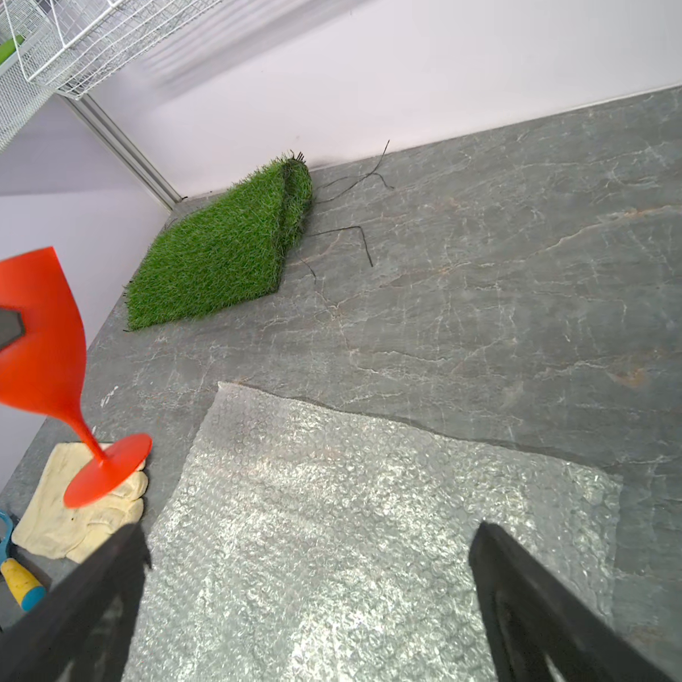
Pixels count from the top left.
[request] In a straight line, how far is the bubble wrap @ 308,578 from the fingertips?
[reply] 25.7cm
